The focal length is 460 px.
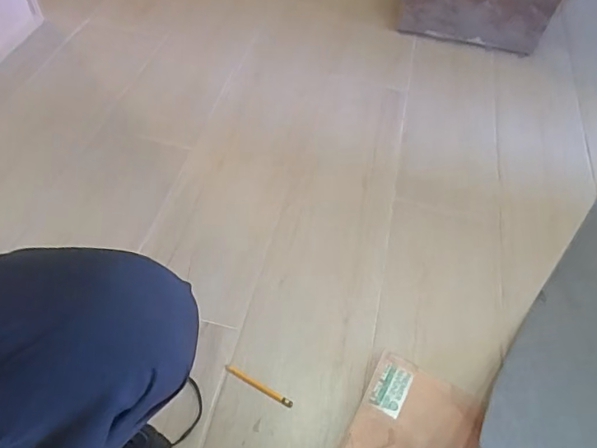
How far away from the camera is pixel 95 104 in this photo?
968 mm

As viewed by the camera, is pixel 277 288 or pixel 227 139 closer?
pixel 277 288

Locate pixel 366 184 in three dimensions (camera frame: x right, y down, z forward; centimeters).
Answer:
(12.8, -7.3, 85.9)

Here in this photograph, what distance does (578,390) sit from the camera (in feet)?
2.209

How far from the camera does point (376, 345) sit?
692mm

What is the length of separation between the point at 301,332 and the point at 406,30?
0.815 meters

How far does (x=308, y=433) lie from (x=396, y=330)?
0.204 m

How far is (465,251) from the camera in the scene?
2.596ft

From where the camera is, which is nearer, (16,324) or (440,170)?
(16,324)

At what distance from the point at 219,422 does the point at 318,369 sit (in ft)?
0.504

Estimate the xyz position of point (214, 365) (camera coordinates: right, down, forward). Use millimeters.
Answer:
(-119, 201, 651)

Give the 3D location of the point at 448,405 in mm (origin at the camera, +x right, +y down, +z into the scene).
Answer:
(206, 250, 632)

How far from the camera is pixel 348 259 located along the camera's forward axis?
77.3cm

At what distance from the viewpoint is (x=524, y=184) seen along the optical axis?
0.901 meters

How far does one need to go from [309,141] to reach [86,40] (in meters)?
0.585

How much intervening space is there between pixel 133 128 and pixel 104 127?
0.062 metres

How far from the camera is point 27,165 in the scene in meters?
0.874

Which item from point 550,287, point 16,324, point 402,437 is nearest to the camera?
point 16,324

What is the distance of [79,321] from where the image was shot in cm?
28.1

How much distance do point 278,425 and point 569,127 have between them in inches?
34.38

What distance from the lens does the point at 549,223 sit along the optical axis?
0.835 metres

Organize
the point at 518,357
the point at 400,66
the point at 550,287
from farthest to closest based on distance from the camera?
the point at 400,66, the point at 550,287, the point at 518,357

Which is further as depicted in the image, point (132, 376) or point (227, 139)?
point (227, 139)
